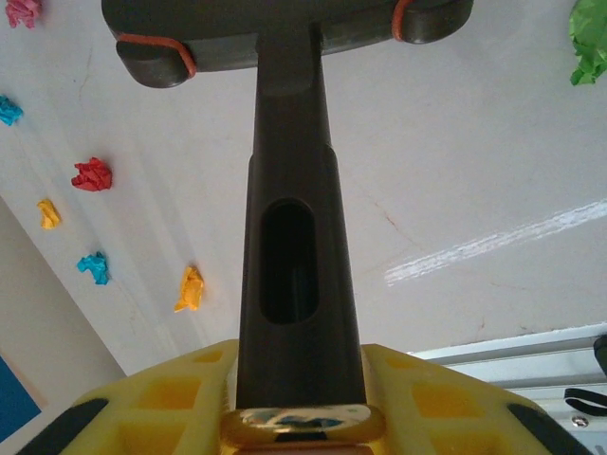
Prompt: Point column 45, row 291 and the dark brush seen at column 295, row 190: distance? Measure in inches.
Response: 32.9

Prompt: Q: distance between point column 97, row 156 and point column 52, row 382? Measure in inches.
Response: 19.2

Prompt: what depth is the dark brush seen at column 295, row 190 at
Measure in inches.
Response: 3.3

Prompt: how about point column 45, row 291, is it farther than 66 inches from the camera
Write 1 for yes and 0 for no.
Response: 0

